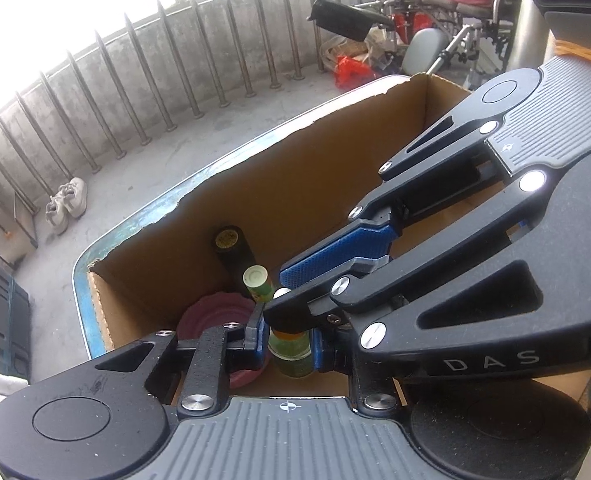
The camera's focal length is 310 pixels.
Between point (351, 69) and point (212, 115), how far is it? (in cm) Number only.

68.9

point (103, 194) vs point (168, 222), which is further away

point (103, 194)

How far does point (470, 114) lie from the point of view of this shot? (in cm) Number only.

9.2

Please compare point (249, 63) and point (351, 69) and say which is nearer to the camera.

point (351, 69)

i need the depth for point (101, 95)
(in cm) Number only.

110.0

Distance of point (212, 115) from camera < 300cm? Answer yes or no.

yes

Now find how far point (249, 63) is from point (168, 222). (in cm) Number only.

146.9

